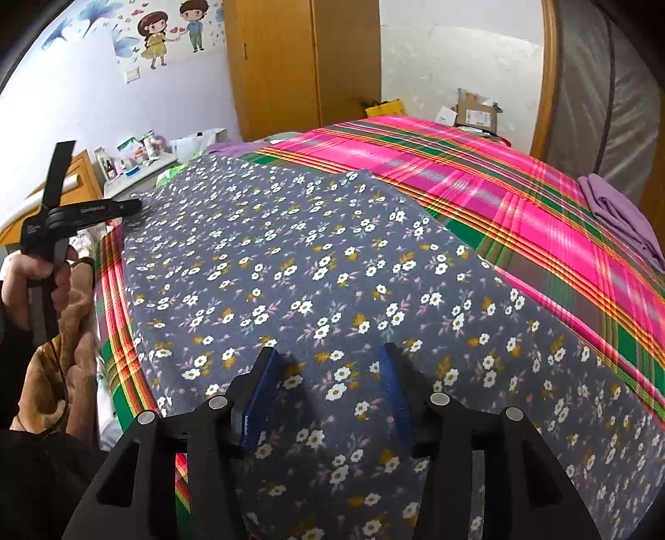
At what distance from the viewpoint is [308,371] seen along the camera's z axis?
4.71 inches

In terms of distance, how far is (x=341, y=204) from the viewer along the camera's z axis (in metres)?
0.21

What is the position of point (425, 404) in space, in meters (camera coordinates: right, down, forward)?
(0.030, 0.039, 0.072)

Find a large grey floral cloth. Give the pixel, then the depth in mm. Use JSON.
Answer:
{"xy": [316, 266], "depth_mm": 164}

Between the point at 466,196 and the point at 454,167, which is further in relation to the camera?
the point at 454,167

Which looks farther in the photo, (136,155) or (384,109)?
(384,109)

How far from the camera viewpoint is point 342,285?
0.15m

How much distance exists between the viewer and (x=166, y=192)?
28.4 centimetres

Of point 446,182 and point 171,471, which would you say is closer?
point 171,471

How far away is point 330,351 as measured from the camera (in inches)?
4.97

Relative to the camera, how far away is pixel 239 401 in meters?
0.07

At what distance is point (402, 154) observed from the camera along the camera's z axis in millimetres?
329

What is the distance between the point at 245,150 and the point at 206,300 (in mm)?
626

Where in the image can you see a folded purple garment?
[624,216]

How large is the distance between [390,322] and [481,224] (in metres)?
0.15

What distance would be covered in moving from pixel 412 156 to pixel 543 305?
275mm

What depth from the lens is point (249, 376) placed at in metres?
0.09

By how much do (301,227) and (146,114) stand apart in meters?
1.65

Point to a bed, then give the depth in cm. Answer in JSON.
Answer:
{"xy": [478, 175], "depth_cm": 28.6}

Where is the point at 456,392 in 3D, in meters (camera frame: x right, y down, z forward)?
(0.059, 0.051, 0.103)
